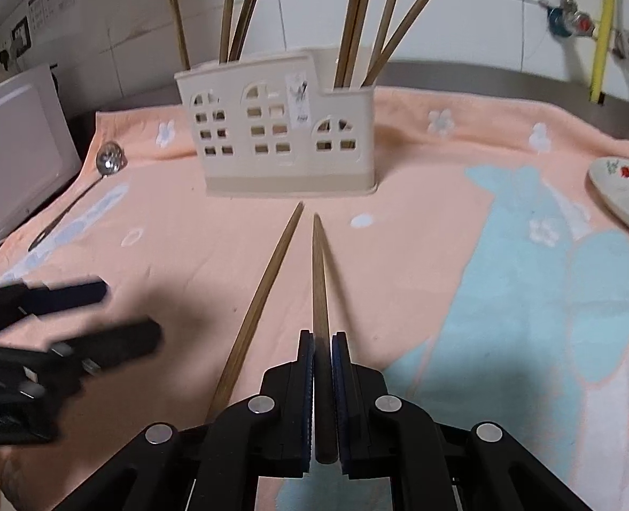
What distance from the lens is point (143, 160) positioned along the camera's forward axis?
489mm

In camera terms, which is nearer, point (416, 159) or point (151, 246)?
point (151, 246)

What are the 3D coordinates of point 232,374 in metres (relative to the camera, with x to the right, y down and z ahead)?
(-0.048, 0.070, 0.180)

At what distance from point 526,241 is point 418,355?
156 millimetres

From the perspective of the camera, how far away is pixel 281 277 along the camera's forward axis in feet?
0.794

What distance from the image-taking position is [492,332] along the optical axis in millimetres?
182

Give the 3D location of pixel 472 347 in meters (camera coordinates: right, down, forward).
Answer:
(0.095, 0.055, 0.176)

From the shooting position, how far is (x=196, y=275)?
0.833 feet

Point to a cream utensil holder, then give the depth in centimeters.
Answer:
(285,131), 29.0 centimeters

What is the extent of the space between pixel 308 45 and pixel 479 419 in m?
0.462

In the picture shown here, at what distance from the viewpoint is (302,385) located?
0.086 metres

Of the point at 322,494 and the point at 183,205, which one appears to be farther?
the point at 183,205

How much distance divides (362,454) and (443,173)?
0.342m

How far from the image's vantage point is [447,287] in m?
0.217

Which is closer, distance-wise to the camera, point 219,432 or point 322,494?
point 219,432

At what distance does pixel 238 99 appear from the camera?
27.5 centimetres

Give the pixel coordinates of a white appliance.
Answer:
[9, 147]

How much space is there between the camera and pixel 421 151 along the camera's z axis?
0.392m

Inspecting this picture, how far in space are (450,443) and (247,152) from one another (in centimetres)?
30.7
